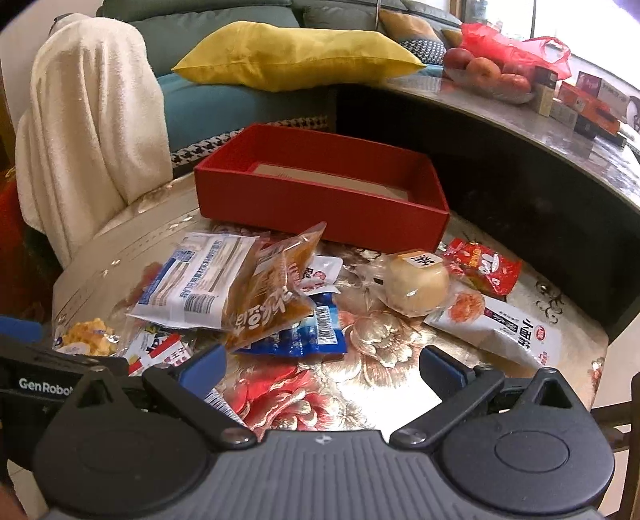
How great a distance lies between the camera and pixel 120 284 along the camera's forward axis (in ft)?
0.93

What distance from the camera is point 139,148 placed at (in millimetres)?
340

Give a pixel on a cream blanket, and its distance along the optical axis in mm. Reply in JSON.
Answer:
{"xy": [92, 132], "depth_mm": 281}

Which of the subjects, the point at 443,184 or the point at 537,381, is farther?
the point at 443,184

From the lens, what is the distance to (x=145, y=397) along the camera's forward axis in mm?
74

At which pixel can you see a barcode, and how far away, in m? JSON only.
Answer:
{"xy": [199, 304], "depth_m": 0.230}

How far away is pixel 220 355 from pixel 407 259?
0.629 ft

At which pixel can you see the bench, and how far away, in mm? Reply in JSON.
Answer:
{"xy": [400, 384], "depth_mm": 221}

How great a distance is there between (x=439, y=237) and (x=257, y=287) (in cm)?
19.8

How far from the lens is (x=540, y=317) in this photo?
0.28 m

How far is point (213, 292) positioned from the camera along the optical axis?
0.797 ft

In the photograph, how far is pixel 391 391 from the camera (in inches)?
8.55

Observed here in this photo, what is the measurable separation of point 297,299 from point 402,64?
38.4 centimetres

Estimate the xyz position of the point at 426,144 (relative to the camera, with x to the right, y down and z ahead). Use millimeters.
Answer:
(158, -203, 403)

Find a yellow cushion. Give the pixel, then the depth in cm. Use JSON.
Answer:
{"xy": [296, 52], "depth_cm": 36.5}

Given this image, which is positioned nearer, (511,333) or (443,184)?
(511,333)

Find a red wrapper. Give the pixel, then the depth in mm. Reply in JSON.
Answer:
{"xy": [484, 265], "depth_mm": 304}

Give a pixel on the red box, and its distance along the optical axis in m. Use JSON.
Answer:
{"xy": [320, 199], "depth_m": 0.301}

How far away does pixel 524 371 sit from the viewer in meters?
0.22

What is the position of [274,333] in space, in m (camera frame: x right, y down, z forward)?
(-0.034, 0.039, 0.209)

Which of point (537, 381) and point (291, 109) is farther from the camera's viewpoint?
point (291, 109)

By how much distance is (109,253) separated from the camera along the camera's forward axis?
0.32 meters

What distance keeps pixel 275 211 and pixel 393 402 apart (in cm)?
22.7
